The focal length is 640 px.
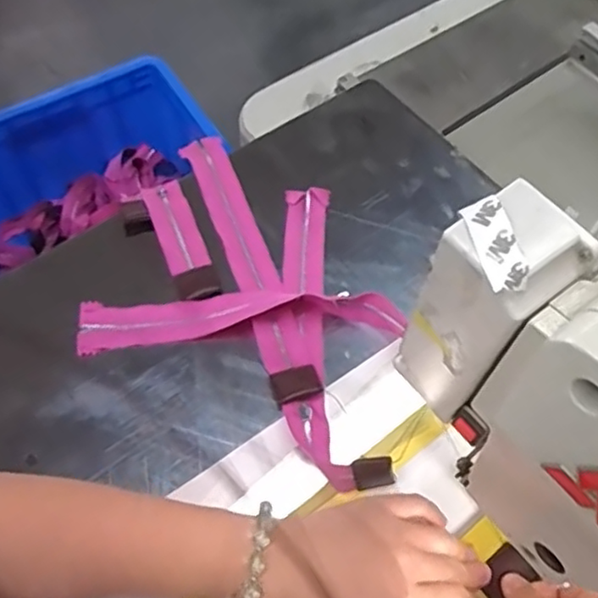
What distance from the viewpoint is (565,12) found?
2.366 feet

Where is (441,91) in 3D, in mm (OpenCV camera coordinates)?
(147, -214, 663)

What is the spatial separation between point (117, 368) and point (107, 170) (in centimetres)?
59.0

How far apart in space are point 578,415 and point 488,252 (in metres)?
0.066

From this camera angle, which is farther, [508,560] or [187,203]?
[187,203]

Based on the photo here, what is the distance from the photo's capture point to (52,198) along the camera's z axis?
1010 mm

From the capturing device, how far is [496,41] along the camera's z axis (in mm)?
699

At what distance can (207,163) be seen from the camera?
1.956ft

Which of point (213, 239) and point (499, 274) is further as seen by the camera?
point (213, 239)

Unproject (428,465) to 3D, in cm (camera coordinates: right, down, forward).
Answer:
(9.0, 11.6, 44.8)

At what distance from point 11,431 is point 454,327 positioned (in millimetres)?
338

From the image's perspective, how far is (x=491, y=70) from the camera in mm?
677

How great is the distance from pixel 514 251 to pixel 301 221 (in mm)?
323

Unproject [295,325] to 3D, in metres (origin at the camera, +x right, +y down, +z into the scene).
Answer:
(-0.003, 0.021, 0.500)

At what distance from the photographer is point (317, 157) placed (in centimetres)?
58.5

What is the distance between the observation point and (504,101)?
644 mm

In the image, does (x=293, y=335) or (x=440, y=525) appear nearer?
(x=440, y=525)

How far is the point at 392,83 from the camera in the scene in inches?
25.76

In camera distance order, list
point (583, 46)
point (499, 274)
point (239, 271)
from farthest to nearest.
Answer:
point (583, 46) > point (239, 271) > point (499, 274)

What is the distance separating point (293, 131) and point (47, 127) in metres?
0.479

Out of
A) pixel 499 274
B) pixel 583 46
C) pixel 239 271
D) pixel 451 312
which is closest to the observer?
pixel 499 274

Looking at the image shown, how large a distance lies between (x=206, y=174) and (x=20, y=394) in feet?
0.801

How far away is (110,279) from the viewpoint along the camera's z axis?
0.519 m
